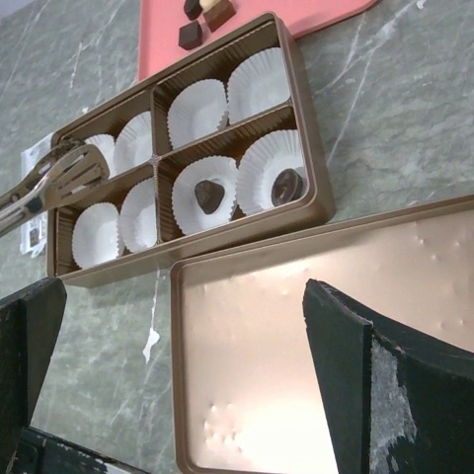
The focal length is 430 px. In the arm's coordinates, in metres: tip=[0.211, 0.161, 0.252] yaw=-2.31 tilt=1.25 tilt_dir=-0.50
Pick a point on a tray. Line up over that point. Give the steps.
Tray: at (457, 264)
Where the gripper would land: (369, 334)
Offset right in the image ~ 0.069 m
Offset up in the image ~ 0.048 m
Image right, in the arm's axes = (cos(yaw), sin(yaw)) = (cos(-2.31), sin(-2.31)) = (-0.674, -0.739)
Image up, in the arm's axes = (-sin(yaw), cos(yaw)) = (0.739, -0.674)
Move = offset right * image right + offset up * image up = 0.069 * (-0.674, -0.739) + 0.048 * (0.739, -0.674) = (-0.011, -0.083) m
Goal = tip + move = (0.211, 0.161) + (-0.011, -0.083) = (0.200, 0.078) m
Distance to move = sqrt((-0.011)**2 + (-0.083)**2) = 0.084 m
Already lined up (within 0.02 m)? 0.084 >= 0.02, so no
